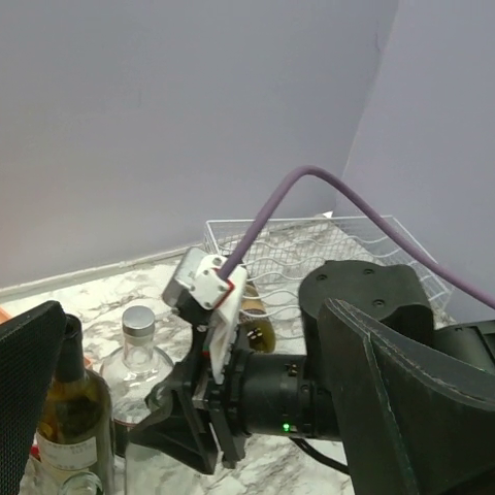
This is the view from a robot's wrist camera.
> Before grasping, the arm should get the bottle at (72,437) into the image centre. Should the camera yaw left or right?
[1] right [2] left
2
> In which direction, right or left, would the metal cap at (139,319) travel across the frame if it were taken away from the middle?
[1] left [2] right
1
